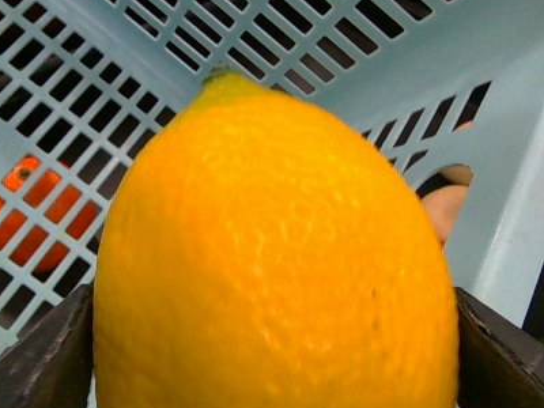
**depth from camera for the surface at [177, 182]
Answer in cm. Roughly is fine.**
8

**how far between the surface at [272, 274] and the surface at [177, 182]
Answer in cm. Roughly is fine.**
2

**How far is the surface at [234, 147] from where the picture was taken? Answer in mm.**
82

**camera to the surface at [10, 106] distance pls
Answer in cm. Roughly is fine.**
30

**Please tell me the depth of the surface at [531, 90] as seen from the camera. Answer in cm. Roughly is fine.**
18

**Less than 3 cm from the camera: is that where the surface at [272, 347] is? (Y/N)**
N

